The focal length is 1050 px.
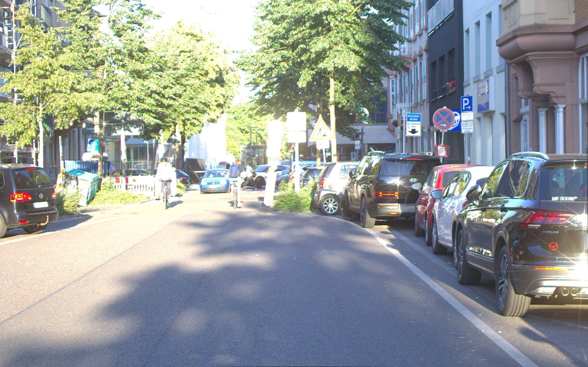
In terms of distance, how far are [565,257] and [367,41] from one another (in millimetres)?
24805

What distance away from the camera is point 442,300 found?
1223 cm

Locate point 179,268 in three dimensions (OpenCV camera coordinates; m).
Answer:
(-1.67, 1.31, 15.57)

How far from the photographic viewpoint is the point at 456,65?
4279 centimetres

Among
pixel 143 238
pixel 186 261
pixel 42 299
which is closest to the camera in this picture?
pixel 42 299

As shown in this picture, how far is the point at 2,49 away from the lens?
41010mm

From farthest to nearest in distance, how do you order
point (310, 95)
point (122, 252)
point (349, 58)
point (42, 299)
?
point (310, 95) → point (349, 58) → point (122, 252) → point (42, 299)

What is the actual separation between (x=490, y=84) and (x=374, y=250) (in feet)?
59.2

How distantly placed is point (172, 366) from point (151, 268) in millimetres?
7505

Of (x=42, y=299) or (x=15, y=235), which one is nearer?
(x=42, y=299)

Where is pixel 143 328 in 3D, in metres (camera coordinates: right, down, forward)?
(-1.43, 1.42, 10.07)

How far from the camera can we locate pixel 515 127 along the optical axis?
33.5 m

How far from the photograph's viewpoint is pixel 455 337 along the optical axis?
9542 mm

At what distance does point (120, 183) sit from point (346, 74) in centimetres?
1392

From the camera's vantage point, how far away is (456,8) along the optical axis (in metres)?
42.2

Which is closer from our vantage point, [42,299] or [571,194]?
[571,194]

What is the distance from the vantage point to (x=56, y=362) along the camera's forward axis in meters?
8.28

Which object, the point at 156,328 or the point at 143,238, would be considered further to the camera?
the point at 143,238

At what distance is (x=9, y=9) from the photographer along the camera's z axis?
4383 centimetres

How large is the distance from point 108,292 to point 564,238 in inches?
225

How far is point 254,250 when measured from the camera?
18.6 m

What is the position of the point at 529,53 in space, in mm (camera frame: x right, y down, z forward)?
(5619, -2991, 24892)

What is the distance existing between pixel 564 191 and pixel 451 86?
118 ft
